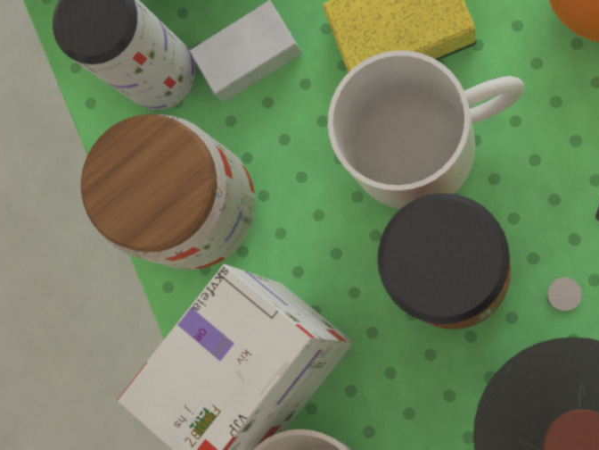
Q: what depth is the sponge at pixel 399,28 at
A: 73.3cm
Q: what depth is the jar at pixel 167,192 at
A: 67.8cm
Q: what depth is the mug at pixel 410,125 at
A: 76.0cm
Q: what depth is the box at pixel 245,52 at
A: 76.4cm
